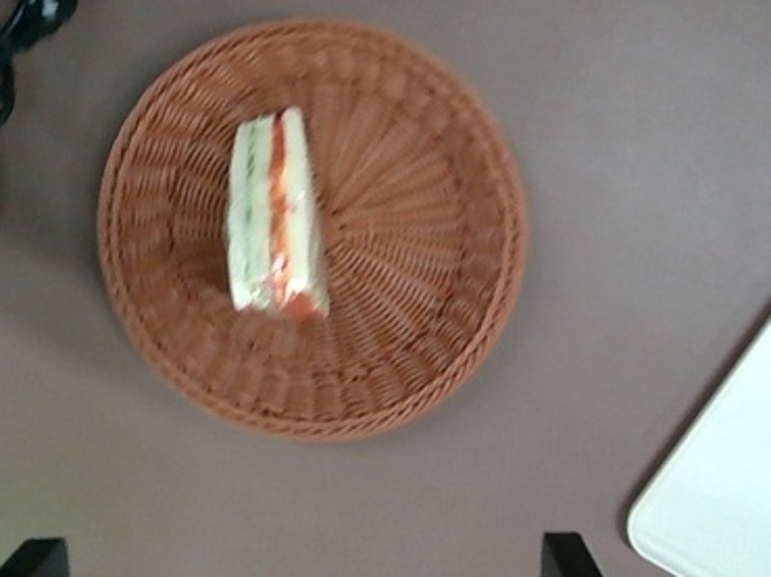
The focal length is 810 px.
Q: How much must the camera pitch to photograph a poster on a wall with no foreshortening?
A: 78 deg
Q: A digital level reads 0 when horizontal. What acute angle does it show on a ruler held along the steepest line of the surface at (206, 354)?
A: 47 deg
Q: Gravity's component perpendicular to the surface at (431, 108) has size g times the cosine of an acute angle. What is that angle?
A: 55 deg
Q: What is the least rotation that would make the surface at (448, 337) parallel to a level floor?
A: 55 deg
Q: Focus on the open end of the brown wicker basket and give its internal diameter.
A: 28cm
